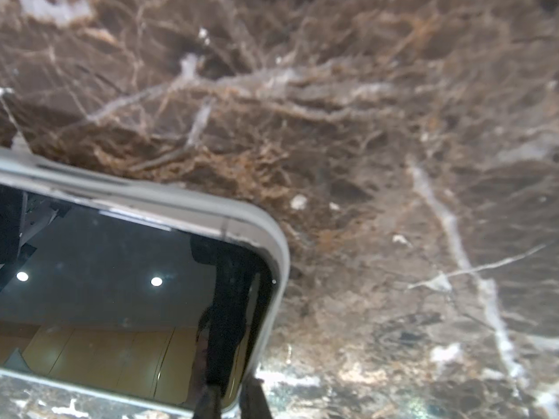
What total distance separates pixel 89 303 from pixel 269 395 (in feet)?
0.230

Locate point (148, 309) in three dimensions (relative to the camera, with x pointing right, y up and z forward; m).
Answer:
(-0.038, -0.028, 0.081)

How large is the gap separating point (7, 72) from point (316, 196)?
0.079m

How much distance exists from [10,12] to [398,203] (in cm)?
9.9

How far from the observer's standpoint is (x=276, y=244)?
0.079 meters

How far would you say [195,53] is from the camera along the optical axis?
6.4cm

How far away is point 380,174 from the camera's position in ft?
0.255

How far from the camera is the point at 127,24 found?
0.200 feet

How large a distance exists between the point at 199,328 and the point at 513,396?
107mm

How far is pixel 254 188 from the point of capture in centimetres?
7.7

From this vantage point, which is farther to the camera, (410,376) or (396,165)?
(410,376)

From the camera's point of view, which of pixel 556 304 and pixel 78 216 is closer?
pixel 78 216

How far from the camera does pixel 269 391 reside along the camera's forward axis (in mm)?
105

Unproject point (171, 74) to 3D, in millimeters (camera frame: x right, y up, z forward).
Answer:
(-25, 28, 65)

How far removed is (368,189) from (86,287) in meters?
0.081

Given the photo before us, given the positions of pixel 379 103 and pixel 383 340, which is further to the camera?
pixel 383 340

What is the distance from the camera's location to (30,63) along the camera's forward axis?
2.43 inches

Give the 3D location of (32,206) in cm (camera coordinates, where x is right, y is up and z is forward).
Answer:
(-6.1, 0.1, 6.4)

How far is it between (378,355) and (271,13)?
0.315 feet

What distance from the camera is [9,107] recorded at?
0.211ft

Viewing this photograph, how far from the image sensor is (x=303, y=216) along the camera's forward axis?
8.0cm
